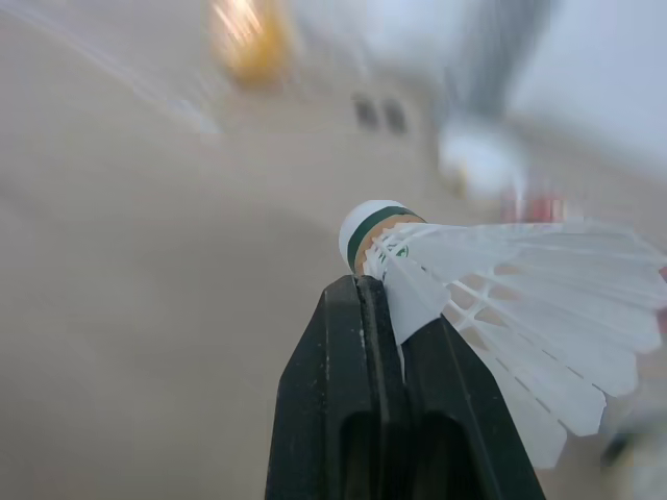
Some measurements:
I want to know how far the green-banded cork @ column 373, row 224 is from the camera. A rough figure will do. Maybe 4 inches.
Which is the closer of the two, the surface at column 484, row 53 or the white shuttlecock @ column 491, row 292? Pretty sure it's the white shuttlecock @ column 491, row 292.
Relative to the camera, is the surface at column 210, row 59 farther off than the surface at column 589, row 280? yes
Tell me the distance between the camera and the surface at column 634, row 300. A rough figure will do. The camera is 4 inches from the surface at column 634, row 300.
